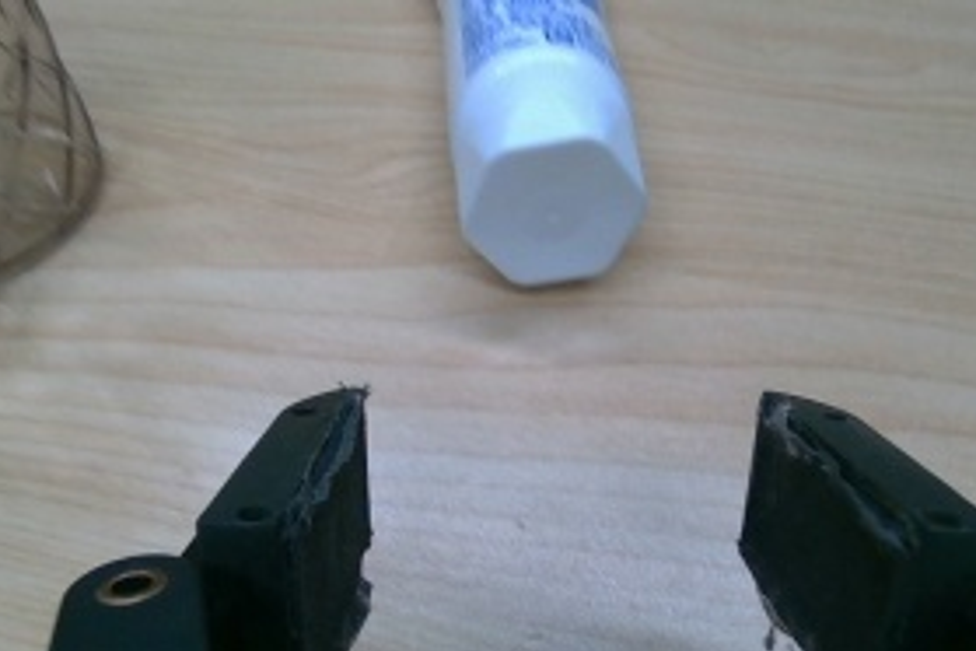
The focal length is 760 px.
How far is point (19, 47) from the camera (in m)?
0.154
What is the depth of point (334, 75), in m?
0.214
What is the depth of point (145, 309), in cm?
16.7
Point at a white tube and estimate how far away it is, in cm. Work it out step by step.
Pixel: (550, 183)
Endpoints: (454, 148), (631, 124)
Apparent size = sqrt((631 - 454)^2 + (148 - 124)^2) = 179 px
Physical size: about 3.4 cm
Distance = focal length * physical size / apparent size = 760 * 3.4 / 179 = 14.4 cm
